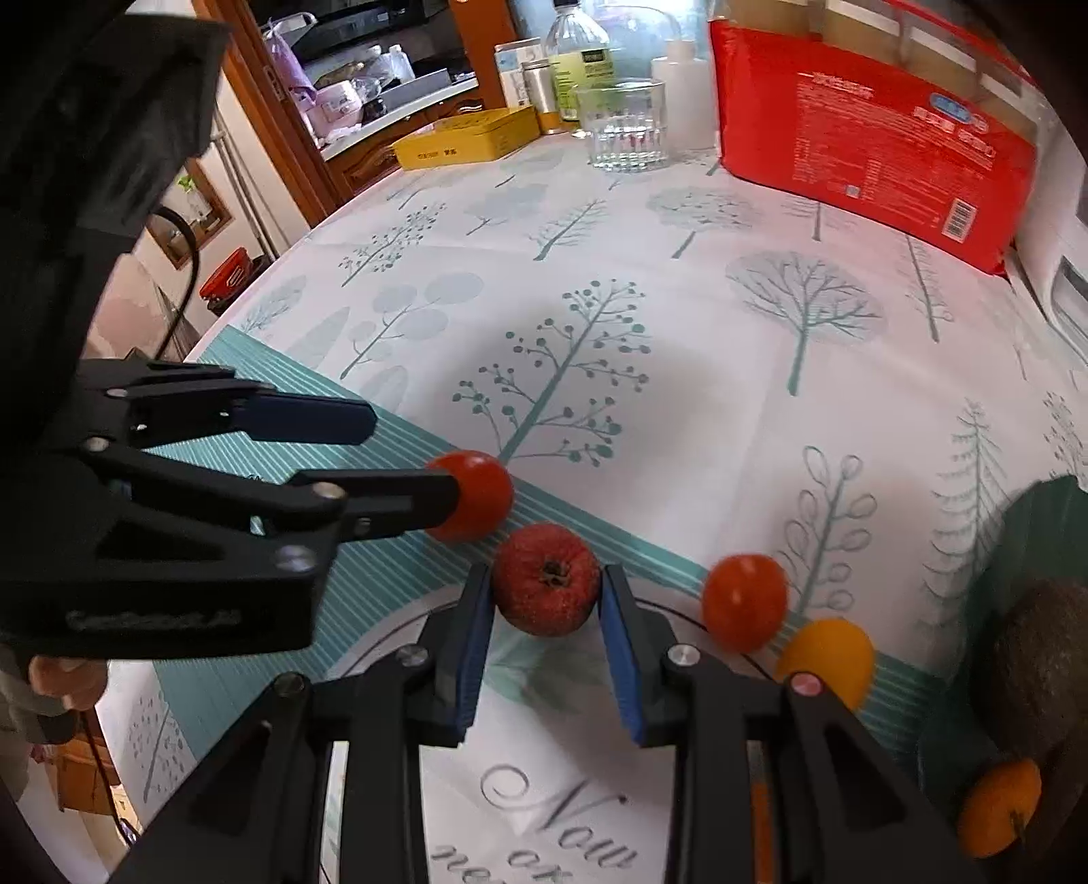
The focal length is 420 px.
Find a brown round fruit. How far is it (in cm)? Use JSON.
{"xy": [545, 575], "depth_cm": 10.7}
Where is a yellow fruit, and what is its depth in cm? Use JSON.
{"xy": [836, 652], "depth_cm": 8.4}
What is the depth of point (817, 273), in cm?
18.9
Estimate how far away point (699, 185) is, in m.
0.263
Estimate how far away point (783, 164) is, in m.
0.221
